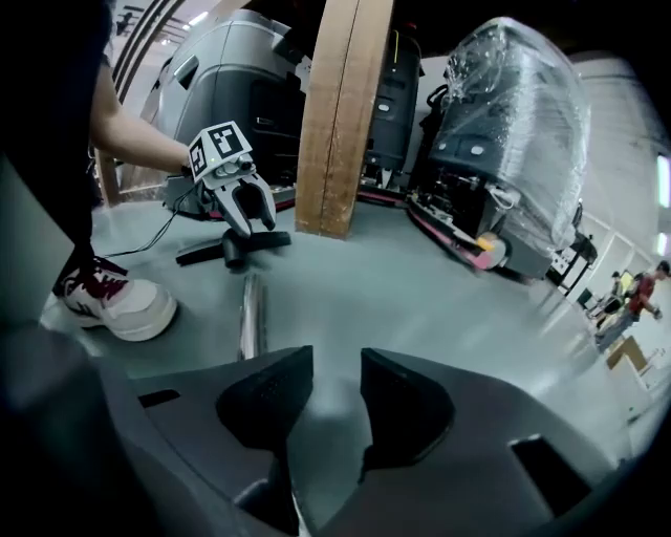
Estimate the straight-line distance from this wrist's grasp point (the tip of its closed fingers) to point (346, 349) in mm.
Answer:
116

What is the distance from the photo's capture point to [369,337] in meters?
0.226

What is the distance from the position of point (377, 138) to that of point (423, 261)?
2.360ft

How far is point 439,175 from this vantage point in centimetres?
62.2

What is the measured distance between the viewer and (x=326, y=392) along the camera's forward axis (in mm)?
158

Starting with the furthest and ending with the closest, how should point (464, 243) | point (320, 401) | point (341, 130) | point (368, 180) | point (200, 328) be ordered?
point (368, 180) > point (464, 243) > point (341, 130) > point (200, 328) > point (320, 401)

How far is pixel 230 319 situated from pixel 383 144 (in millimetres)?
992

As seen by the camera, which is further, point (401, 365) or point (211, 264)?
point (211, 264)

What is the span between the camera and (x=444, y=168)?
57.9 centimetres

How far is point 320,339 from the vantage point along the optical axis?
0.696 feet

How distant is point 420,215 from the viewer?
0.668 metres

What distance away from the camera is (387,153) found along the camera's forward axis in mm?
734

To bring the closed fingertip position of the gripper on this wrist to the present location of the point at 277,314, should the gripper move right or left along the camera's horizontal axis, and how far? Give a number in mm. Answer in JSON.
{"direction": "left", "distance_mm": 84}

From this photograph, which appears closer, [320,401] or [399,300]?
[320,401]

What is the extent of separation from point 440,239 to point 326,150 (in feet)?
1.699

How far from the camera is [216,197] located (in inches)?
8.05

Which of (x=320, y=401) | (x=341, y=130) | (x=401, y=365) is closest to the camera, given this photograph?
(x=401, y=365)

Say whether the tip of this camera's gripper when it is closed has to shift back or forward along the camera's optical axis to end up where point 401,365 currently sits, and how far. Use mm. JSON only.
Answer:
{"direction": "back", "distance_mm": 39}

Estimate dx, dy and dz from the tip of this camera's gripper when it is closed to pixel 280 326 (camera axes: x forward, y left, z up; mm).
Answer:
(110, 74, -29)

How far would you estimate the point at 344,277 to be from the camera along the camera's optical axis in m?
0.325

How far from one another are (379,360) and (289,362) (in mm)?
50

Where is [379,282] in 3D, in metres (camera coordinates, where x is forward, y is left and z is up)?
(0.330, -0.090, -0.026)

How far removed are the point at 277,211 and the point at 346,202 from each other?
310 millimetres

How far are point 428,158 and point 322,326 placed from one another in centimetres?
96.4

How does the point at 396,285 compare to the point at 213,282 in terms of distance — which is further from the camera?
the point at 396,285

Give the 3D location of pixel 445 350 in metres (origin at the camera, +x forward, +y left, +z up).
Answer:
(0.219, -0.181, -0.134)

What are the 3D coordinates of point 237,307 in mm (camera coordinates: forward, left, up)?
(226, 158, -59)
